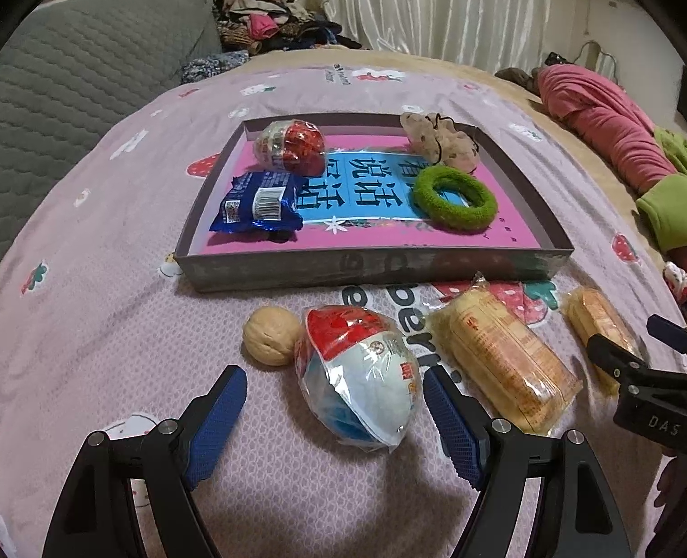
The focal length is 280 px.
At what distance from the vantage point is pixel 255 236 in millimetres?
206

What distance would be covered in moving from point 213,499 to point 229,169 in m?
0.277

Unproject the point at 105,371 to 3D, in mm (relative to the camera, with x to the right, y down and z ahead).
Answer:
(-157, 58, 126)

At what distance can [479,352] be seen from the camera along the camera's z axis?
0.129 meters

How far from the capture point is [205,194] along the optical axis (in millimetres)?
208

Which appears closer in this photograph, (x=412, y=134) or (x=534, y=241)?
(x=534, y=241)

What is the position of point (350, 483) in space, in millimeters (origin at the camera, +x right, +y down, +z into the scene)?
(4, 95, 105)

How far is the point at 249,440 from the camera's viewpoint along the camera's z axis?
0.118m

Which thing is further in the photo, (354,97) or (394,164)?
(354,97)

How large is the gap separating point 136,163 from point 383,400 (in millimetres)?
425

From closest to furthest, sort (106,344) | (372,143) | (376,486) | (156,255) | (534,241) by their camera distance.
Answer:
(376,486) < (106,344) < (156,255) < (534,241) < (372,143)

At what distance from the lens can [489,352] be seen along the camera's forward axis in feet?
0.408

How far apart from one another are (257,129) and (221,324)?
0.843ft

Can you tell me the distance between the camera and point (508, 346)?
122mm

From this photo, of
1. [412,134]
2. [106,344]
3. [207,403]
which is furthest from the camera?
[412,134]

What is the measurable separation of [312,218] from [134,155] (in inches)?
13.49

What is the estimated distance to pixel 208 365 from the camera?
14.4cm

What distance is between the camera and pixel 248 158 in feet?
0.913

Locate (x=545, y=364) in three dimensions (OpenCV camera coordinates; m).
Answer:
(0.106, 0.043, 0.112)

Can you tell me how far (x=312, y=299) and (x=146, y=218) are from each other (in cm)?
19.3

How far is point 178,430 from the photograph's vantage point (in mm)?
64

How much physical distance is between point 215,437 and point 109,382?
0.386 ft

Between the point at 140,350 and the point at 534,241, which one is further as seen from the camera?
the point at 534,241
